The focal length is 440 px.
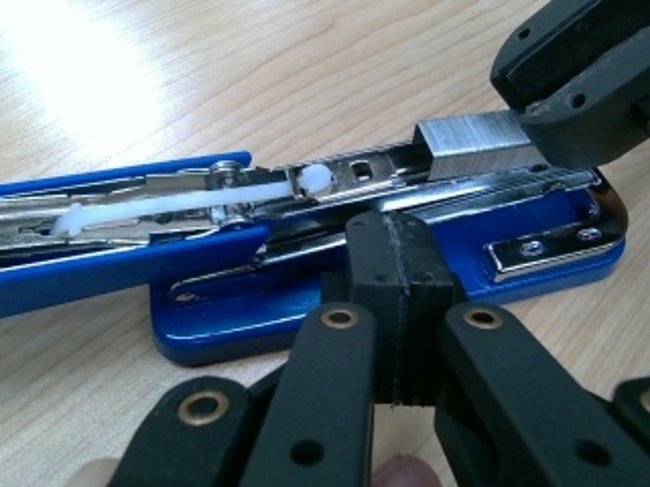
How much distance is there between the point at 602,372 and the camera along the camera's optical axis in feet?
0.37

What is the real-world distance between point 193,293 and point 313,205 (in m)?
0.04

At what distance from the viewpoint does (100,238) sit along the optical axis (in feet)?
0.31

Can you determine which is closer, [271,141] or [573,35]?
[573,35]

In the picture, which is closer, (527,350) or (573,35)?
(527,350)

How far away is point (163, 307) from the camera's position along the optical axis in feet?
0.35

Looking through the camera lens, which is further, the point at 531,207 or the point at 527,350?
the point at 531,207

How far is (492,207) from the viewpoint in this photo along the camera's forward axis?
0.11 m

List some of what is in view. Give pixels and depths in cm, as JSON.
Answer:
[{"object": "stapler", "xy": [386, 295], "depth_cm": 7.2}, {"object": "strip", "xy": [466, 145], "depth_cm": 10.1}]

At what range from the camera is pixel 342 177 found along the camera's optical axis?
0.10 m

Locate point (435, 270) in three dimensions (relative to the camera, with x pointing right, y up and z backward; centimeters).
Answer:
(1.9, -0.5, -7.6)

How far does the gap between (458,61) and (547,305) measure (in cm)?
11.5

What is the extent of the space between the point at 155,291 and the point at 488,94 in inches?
5.72

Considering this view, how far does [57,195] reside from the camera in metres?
0.10

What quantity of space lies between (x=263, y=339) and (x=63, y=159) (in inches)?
3.85

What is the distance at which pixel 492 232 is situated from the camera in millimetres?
120

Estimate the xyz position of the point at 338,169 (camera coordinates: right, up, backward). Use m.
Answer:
(0.003, 0.017, -0.104)

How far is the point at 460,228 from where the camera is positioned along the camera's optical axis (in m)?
0.12
